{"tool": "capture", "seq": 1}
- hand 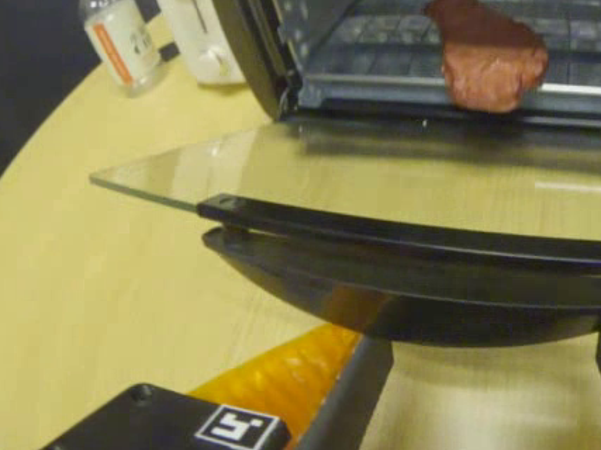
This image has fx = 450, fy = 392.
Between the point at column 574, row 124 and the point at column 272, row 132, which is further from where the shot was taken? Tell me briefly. That's the point at column 272, row 132.
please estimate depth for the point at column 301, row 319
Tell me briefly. Its depth is about 24.3 cm.
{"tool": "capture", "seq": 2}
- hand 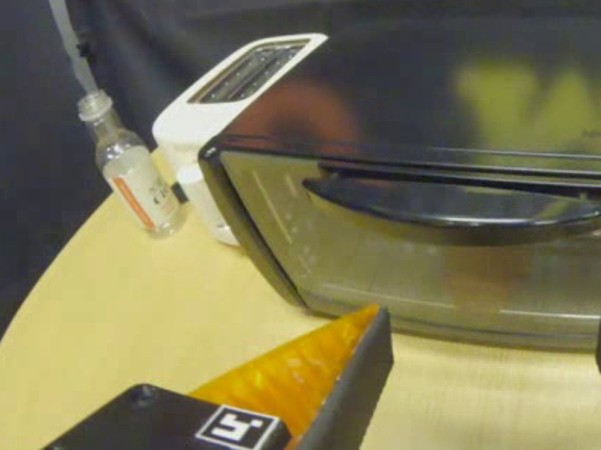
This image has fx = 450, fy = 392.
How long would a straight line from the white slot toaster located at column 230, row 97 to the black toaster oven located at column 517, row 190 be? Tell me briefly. I'd say 30.8 cm.
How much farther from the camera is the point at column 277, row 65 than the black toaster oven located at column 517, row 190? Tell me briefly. About 27.7 cm.
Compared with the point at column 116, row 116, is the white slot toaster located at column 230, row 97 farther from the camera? no
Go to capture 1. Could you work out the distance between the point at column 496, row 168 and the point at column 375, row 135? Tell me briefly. I'd say 8.2 cm.
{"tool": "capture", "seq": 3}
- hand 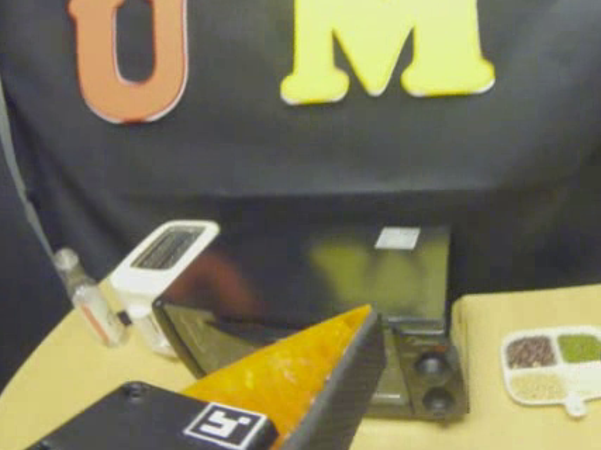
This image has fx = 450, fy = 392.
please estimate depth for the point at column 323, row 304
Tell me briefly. Looks like 46.9 cm.
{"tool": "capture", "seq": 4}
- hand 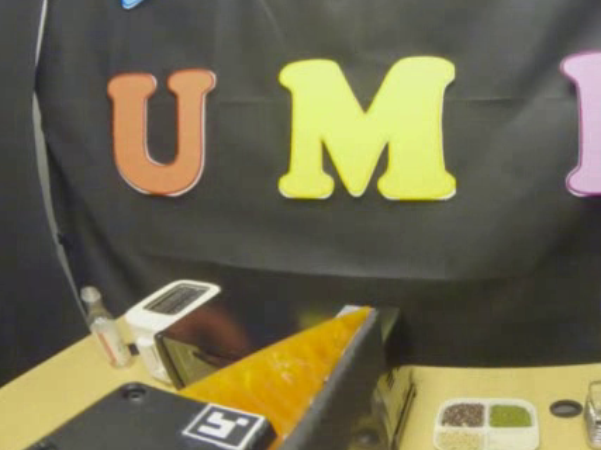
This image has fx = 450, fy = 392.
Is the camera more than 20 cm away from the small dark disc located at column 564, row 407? yes
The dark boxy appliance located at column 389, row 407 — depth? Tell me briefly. Depth: 58.0 cm.
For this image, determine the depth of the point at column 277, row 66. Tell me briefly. Looks like 87.6 cm.
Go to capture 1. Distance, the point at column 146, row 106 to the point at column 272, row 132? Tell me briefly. I'd say 19.6 cm.
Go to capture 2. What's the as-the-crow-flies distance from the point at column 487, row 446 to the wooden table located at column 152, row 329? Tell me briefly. 33.0 cm or so.
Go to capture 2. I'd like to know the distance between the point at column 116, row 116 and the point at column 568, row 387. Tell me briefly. They're about 53.9 cm apart.
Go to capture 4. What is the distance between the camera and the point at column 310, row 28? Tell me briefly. It's about 82.9 cm away.
